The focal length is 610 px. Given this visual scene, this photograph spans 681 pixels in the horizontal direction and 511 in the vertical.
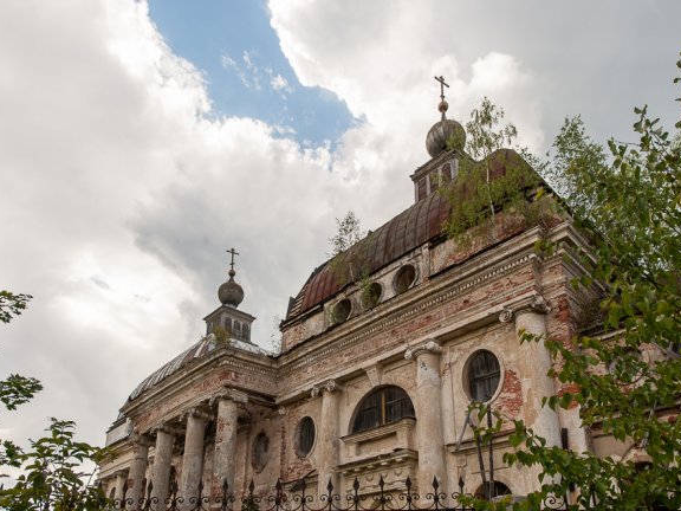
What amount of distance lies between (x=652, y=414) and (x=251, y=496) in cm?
403

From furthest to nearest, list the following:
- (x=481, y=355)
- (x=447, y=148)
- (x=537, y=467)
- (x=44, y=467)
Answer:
1. (x=447, y=148)
2. (x=481, y=355)
3. (x=537, y=467)
4. (x=44, y=467)

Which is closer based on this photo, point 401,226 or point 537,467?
point 537,467

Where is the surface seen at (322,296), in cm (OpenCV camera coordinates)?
(-57, 128, 1908)

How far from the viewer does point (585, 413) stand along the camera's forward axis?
5.39 meters

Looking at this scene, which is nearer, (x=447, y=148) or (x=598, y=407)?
(x=598, y=407)

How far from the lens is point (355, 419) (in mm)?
15515

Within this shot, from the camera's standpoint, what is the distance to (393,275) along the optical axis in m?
16.5

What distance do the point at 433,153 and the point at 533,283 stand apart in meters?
12.0

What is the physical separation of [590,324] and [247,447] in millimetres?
10769

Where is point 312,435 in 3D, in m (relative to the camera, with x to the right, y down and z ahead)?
(-0.76, 4.91, 16.56)

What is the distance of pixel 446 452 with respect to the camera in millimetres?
12816

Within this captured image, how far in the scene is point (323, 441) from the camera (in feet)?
50.7

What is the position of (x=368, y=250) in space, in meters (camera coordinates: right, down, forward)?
(0.83, -0.16, 18.25)

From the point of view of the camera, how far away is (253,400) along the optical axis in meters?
17.4

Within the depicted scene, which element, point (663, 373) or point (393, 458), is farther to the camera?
point (393, 458)

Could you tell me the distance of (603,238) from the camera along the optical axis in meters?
5.25

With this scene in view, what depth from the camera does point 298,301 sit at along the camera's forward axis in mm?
20972

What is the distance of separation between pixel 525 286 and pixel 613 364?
7.18 feet

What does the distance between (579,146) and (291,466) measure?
1106 centimetres

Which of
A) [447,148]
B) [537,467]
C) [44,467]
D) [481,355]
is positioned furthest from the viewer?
[447,148]

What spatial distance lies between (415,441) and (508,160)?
7.35 m

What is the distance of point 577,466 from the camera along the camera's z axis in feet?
12.7
